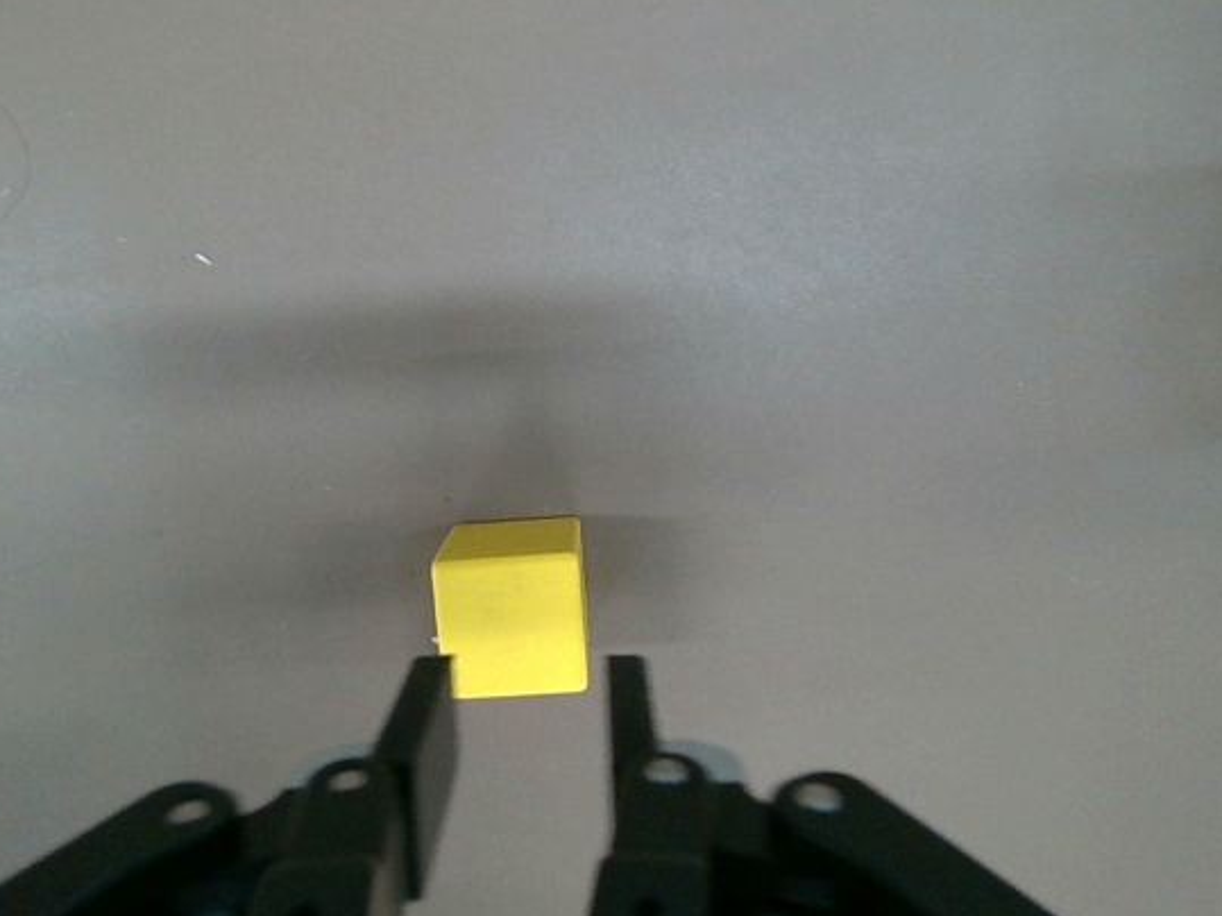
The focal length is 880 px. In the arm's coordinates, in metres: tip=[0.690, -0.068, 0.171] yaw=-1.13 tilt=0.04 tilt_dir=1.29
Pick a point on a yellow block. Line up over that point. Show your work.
Yellow block: pixel (506, 574)
Going straight down, the gripper lands at: (567, 499)
Offset right in the picture ≈ -0.018 m
Offset up in the picture ≈ -0.015 m
Picture right, in the arm's axes = (cos(yaw), sin(yaw)) = (cos(-1.13), sin(-1.13)) = (0.427, -0.904)
Picture up, in the arm's axes = (-sin(yaw), cos(yaw)) = (0.904, 0.427)
Move = offset right × picture right + offset up × picture up = -0.018 × (0.427, -0.904) + (-0.015) × (0.904, 0.427) = (-0.021, 0.010) m
Target = tip + move = (0.690, -0.068) + (-0.021, 0.010) = (0.669, -0.058) m
Distance to move = √((-0.021)² + 0.010²) = 0.023 m
Lined up before moving (within 0.02 m)? 0.023 ≥ 0.02, so no
